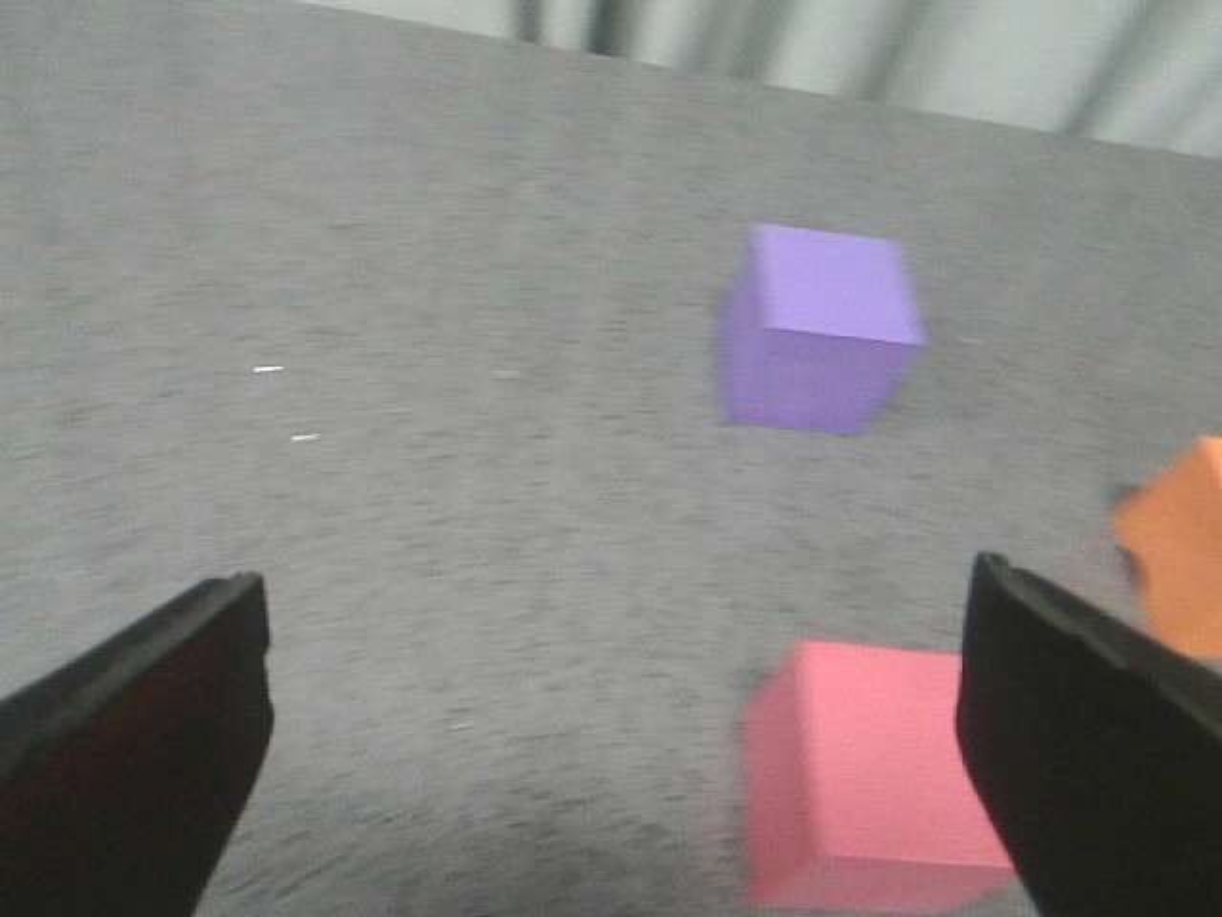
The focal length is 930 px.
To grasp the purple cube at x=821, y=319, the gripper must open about 9 cm.
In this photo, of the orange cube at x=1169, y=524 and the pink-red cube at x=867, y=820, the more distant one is the orange cube.
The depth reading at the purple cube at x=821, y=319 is 36 cm.
